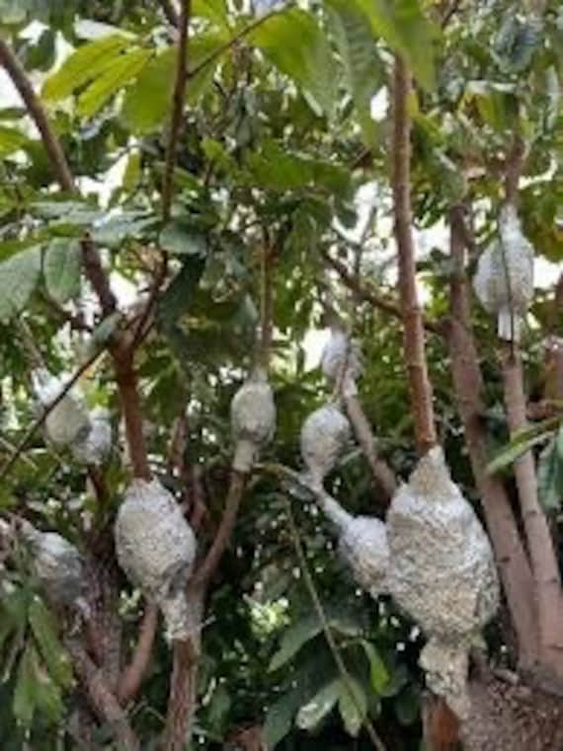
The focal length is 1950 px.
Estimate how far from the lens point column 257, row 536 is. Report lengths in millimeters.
2166
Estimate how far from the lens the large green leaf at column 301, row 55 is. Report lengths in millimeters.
1381
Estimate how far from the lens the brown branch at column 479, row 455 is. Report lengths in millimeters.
1912
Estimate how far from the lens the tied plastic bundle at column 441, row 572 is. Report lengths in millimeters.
1664
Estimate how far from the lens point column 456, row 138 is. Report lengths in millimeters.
1791
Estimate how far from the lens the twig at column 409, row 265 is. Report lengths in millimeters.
1573
